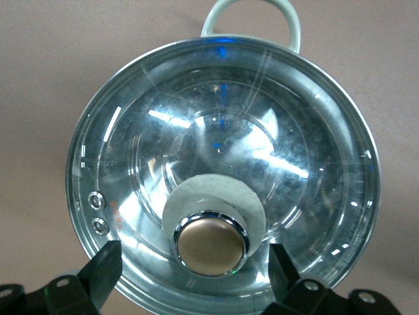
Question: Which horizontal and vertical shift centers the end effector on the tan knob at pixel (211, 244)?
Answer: Needs 0.4 in right and 0.9 in up to point at the tan knob at pixel (211, 244).

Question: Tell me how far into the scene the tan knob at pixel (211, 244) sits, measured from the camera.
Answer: Roughly 5.2 in from the viewpoint.

